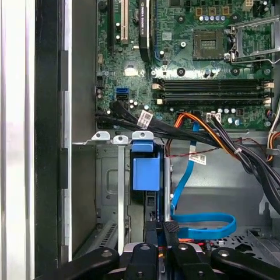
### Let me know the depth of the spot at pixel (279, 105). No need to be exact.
The range from the camera to the spot at pixel (279, 105) is 0.31 m.

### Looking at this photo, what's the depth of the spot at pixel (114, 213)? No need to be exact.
The camera is separated from the spot at pixel (114, 213) by 0.34 m.

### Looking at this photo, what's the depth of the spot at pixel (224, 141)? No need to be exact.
The distance between the lens and the spot at pixel (224, 141) is 0.27 m.

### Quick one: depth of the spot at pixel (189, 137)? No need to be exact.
The range from the camera to the spot at pixel (189, 137) is 0.27 m.

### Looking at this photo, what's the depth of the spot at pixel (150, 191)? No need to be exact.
The estimated depth of the spot at pixel (150, 191) from the camera is 0.19 m.

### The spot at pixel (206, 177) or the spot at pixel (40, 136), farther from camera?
Given the spot at pixel (206, 177) and the spot at pixel (40, 136), the farther one from the lens is the spot at pixel (206, 177).

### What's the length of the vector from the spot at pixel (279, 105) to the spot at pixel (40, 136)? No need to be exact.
The segment joining the spot at pixel (279, 105) and the spot at pixel (40, 136) has a length of 0.30 m.

